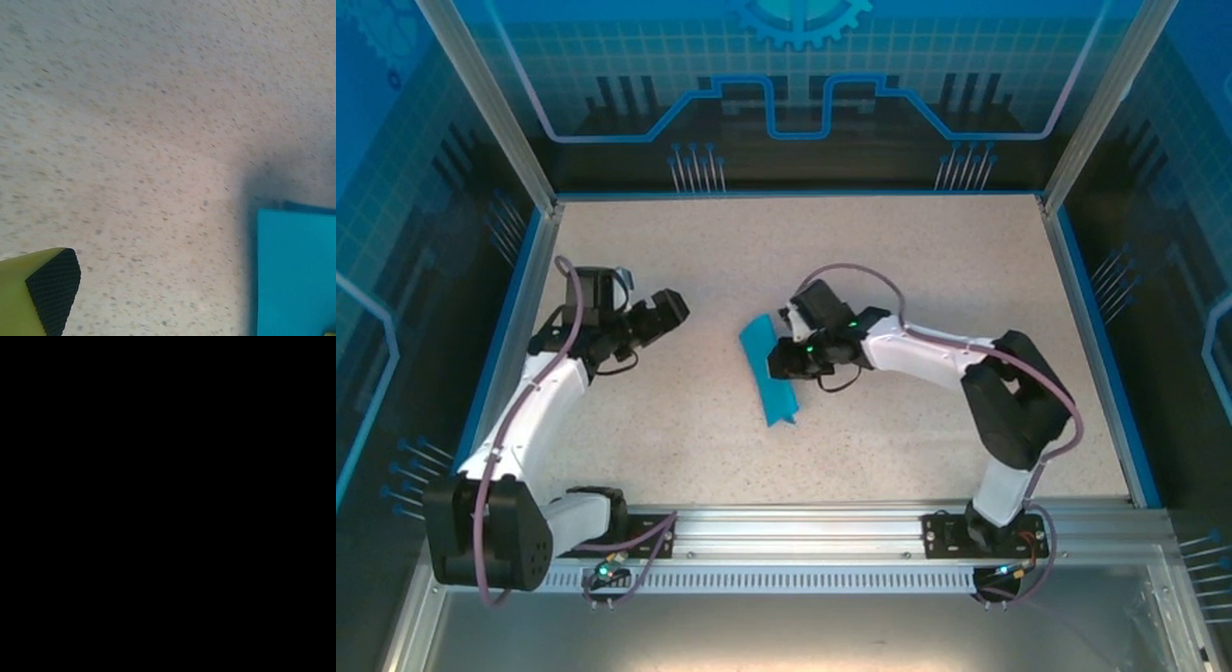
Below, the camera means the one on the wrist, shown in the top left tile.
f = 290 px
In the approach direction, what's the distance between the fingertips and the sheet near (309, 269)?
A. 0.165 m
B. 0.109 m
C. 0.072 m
B
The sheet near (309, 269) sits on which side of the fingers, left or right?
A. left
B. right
B
